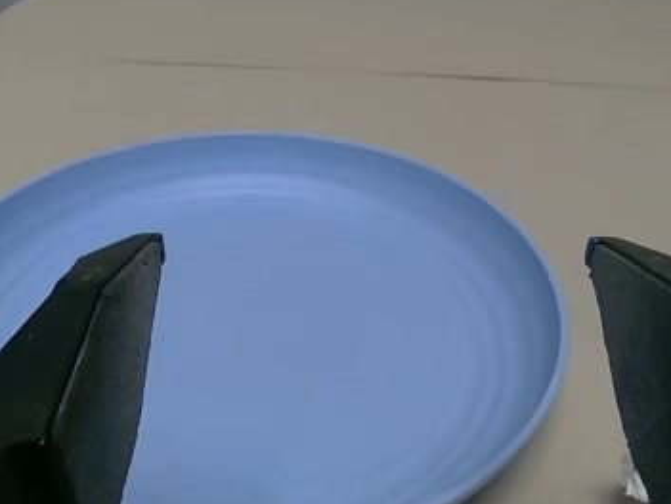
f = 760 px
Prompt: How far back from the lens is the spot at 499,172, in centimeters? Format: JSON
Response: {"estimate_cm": 33.8}

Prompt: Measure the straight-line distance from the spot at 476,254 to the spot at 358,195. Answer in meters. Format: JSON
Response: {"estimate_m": 0.058}

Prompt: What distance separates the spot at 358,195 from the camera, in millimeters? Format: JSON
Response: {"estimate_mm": 293}

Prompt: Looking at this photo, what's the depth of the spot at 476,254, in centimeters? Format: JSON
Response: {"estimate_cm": 25.7}

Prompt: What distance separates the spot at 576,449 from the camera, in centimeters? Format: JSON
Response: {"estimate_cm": 20.9}

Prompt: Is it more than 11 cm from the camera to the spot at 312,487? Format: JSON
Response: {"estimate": true}

